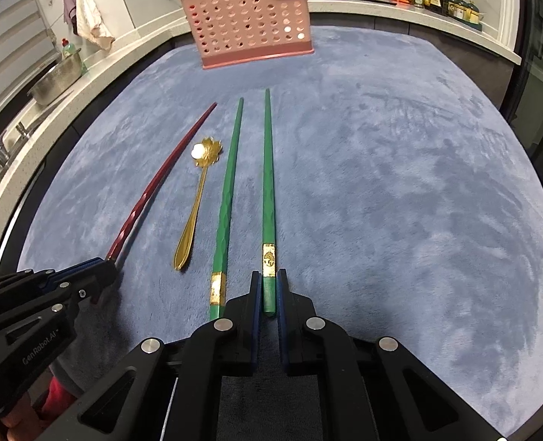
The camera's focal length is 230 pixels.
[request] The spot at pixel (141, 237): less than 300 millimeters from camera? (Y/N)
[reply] Y.
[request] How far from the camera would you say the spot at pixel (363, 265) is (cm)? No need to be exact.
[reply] It's roughly 13 centimeters from the lens.
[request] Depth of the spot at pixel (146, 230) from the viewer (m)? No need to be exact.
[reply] I'd estimate 0.17 meters.
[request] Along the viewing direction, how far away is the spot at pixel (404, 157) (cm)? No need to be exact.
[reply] I'd say 16 centimeters.
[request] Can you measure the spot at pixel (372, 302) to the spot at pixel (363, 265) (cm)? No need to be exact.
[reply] Around 2 centimeters, point to point.
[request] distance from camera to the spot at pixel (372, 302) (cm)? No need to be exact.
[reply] Roughly 12 centimeters.
